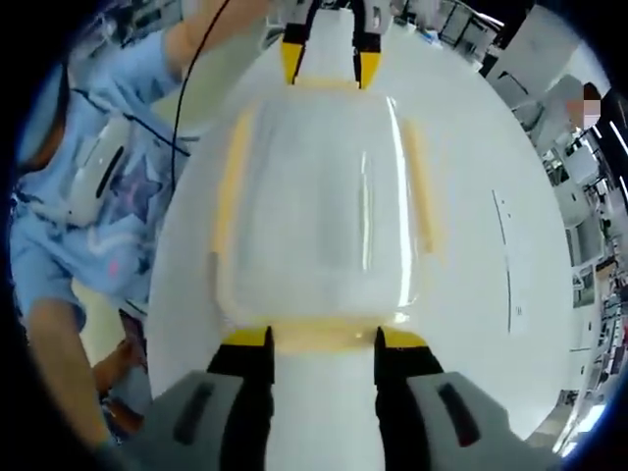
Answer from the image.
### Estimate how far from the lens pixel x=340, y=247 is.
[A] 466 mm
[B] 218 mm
B

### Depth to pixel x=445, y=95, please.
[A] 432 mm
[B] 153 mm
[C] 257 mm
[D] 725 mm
A

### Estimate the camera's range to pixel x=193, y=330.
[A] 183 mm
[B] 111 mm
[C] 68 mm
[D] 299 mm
A

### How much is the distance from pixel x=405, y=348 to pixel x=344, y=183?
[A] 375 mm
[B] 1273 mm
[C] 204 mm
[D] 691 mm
C

